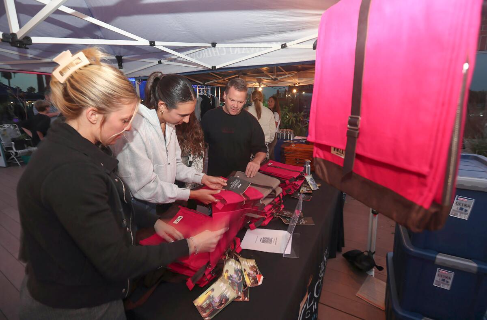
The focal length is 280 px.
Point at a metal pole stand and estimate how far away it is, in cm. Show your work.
Location: (372, 236)
Endpoints: (370, 275), (373, 209)
Apparent size = √((373 − 370)² + (275 − 209)²) = 66 px
True size ≈ 44.0 cm
Depth = focal length × true size ÷ apparent size = 280 × 44.0 ÷ 66 = 186.7 cm
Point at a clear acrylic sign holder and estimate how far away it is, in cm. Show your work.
Location: (290, 231)
Endpoints: (290, 257), (300, 193)
Apparent size = √((300 − 290)² + (257 − 193)²) = 65 px
True size ≈ 25.9 cm
Depth = focal length × true size ÷ apparent size = 280 × 25.9 ÷ 65 = 111.6 cm
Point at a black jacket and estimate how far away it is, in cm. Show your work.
Location: (81, 225)
Endpoints: (49, 132), (107, 301)
Apparent size = √((107 − 49)² + (301 − 132)²) = 179 px
True size ≈ 43.2 cm
Depth = focal length × true size ÷ apparent size = 280 × 43.2 ÷ 179 = 67.6 cm
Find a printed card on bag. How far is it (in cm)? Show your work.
Location: (233, 275)
Endpoints: (229, 258), (240, 296)
Apparent size = √((240 − 229)² + (296 − 258)²) = 40 px
True size ≈ 12.6 cm
Depth = focal length × true size ÷ apparent size = 280 × 12.6 ÷ 40 = 88.2 cm
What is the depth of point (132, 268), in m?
0.71
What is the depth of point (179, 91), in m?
1.17
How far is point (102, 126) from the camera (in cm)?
74.3
